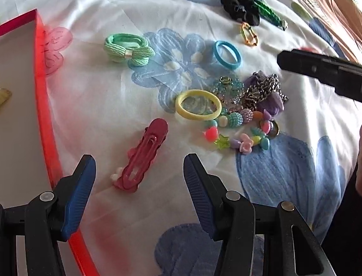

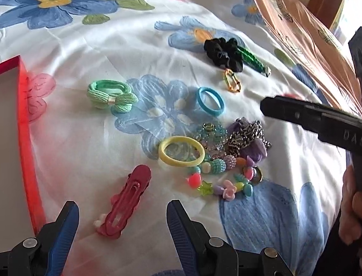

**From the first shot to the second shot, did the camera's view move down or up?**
up

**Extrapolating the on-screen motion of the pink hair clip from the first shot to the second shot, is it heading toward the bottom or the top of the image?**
the bottom

